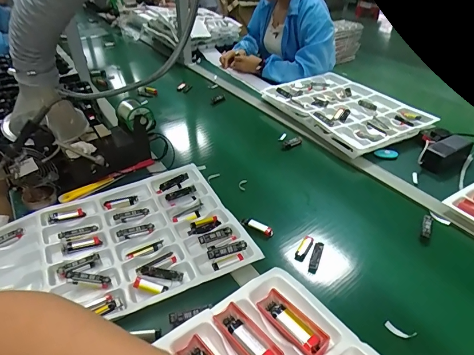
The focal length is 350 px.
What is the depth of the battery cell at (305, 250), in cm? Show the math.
Opposite edges: (310, 236), (296, 260)
True size: about 5.1 cm
Apparent size = sqrt((310 - 296)^2 + (260 - 236)^2) = 28 px
Depth = focal length * true size / apparent size = 350 * 5.1 / 28 = 63.7 cm
